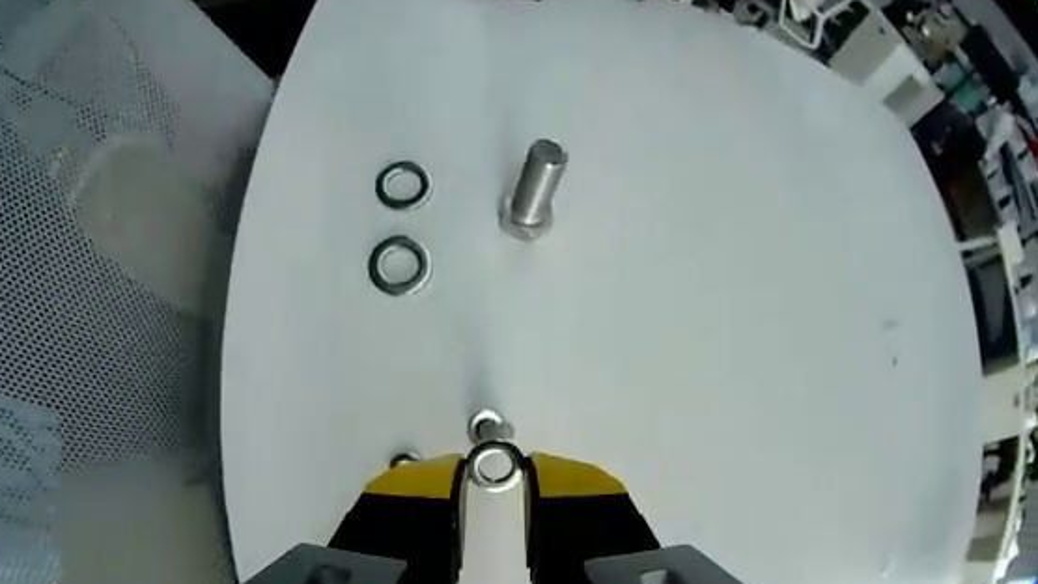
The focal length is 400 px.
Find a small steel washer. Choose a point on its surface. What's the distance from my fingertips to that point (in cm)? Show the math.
Where the fingertips would meet: pixel (510, 443), depth ≈ 12.8 cm
Small steel washer: pixel (398, 168), depth ≈ 24.6 cm
Ahead = object depth - fingertip depth = 24.6 - 12.8 = 11.8 cm
Right of the fingertips ≈ -6.3 cm
Down from the fingertips ≈ -12.9 cm
Distance = sqrt(ahead^2 + right^2 + down^2) = sqrt(11.8^2 + (-6.3)^2 + (-12.9)^2) = 18.6 cm
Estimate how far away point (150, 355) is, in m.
0.18
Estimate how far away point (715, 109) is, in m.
0.31
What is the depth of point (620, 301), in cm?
23.0
